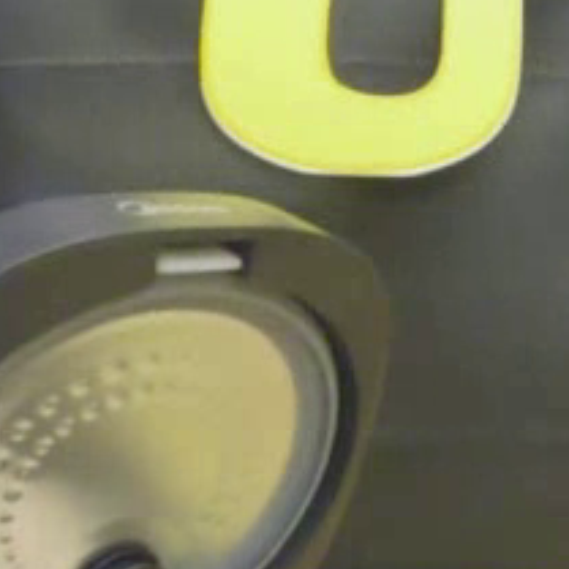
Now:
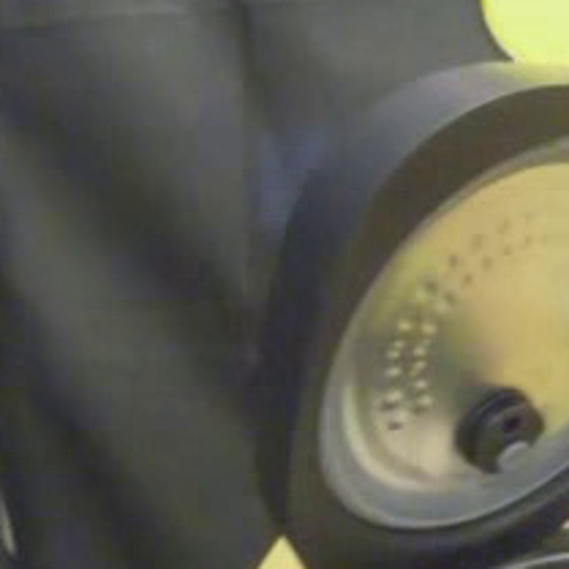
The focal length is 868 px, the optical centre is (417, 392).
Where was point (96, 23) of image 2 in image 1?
out of view
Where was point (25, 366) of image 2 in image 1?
out of view
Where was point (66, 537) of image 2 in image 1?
out of view
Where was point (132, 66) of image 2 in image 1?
out of view
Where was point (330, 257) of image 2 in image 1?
out of view
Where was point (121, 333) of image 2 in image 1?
out of view
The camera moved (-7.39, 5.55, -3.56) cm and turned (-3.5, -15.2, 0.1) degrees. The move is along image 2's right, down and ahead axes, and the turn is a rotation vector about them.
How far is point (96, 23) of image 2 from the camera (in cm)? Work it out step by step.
Same point in image 1: out of view, so can't triangulate
Depth by eye ≈ 81.6 cm
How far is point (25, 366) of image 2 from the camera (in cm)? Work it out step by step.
Same point in image 1: out of view, so can't triangulate
Depth by eye ≈ 92.5 cm
